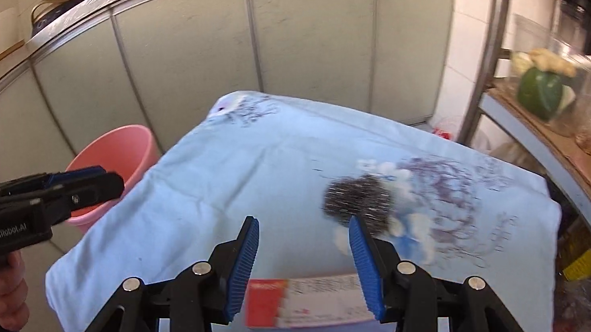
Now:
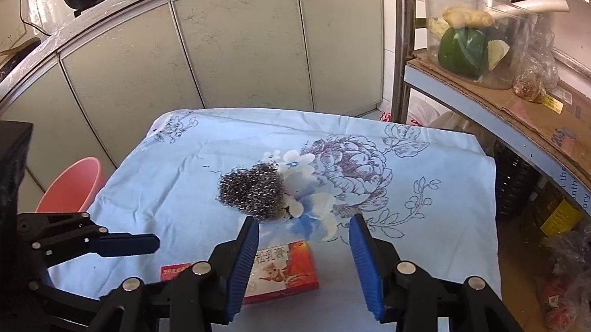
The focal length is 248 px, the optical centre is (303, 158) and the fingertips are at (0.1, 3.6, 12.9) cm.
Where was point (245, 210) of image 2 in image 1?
[345, 221]
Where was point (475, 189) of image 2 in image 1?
[542, 230]
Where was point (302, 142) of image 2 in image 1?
[399, 156]
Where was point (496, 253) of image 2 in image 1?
[551, 292]
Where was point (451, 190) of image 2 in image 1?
[525, 228]
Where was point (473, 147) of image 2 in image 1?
[543, 190]
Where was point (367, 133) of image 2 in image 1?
[460, 158]
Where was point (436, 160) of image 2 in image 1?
[516, 197]
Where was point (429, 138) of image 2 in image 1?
[511, 174]
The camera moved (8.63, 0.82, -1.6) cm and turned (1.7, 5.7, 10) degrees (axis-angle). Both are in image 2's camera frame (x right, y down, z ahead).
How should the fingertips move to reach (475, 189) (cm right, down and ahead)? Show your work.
Match in image 1: (542, 230)
Lens distortion: too large to triangulate
Depth ≈ 21.3 cm
Right of the camera ≈ 18.1 cm
Down from the camera ≈ 3.2 cm
Offset = (right, down, depth) − fingertips = (18.1, 3.2, 21.3) − (0.1, 3.6, 12.9) = (18.0, -0.4, 8.4) cm
Between the fingers? no
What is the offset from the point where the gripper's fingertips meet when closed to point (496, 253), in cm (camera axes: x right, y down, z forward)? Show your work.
Match in image 1: (551, 292)
Lens distortion: too large to triangulate
Depth ≈ 16.0 cm
Right of the camera ≈ 17.5 cm
Down from the camera ≈ 8.6 cm
Offset = (right, down, depth) − fingertips = (17.5, 8.6, 16.0) − (0.1, 3.6, 12.9) = (17.4, 5.0, 3.1) cm
Between the fingers? no
